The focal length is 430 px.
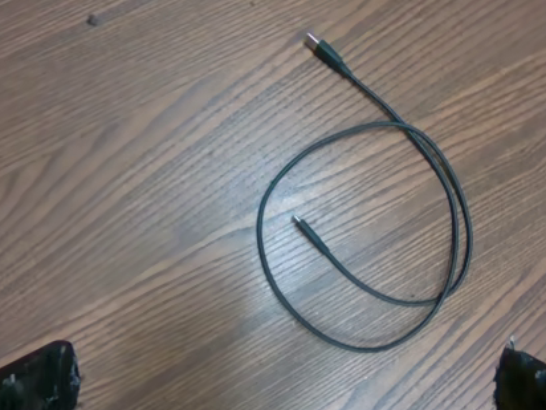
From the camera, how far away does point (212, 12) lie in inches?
15.08

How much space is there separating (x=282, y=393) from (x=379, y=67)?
0.290 m

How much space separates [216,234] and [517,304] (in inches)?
10.42

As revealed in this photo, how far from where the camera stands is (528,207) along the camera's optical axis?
14.75 inches

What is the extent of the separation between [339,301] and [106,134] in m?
0.233

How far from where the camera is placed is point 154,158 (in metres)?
0.357

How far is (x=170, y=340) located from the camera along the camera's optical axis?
0.334m

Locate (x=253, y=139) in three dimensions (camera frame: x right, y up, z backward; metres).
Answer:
(-0.016, 0.054, -0.366)

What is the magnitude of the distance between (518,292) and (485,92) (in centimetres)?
18.4

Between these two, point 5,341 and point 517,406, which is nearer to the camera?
point 517,406

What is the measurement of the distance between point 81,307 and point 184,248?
88mm

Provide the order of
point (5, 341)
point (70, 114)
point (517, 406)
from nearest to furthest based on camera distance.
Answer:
point (517, 406) < point (5, 341) < point (70, 114)

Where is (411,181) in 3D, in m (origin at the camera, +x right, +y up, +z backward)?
(0.121, 0.021, -0.371)

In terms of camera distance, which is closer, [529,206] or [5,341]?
[5,341]

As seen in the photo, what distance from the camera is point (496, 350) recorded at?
0.351m

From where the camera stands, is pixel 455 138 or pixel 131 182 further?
pixel 455 138

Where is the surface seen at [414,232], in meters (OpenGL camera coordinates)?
(0.121, -0.024, -0.363)

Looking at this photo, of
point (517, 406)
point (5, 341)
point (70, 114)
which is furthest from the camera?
point (70, 114)

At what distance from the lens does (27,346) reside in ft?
1.068

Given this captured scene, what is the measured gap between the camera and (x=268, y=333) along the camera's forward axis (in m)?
0.340

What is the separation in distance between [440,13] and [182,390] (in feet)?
1.312

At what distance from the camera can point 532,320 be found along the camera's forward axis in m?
0.358

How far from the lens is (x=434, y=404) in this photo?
34.0 cm
